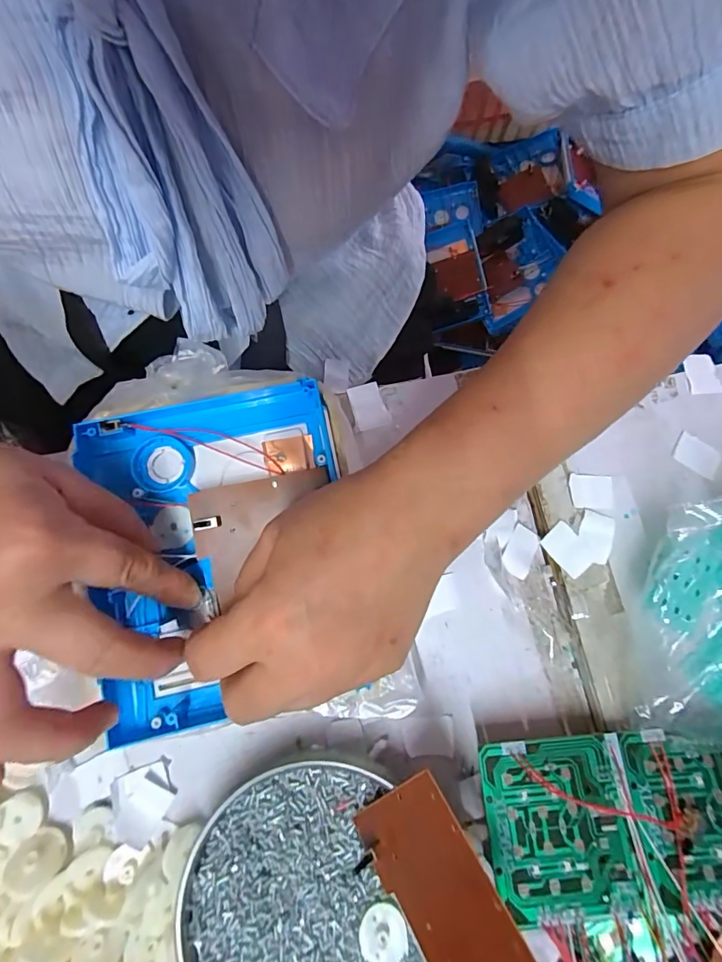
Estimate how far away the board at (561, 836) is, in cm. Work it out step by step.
Endpoints: (552, 737), (585, 914)
Actual size: about 8.9 cm
Size in the image = sqrt((585 - 552)^2 + (914 - 737)^2) = 180 px
Focal length: about 450 px
Depth = focal length * actual size / size in the image = 450 * 8.9 / 180 = 22.2 cm
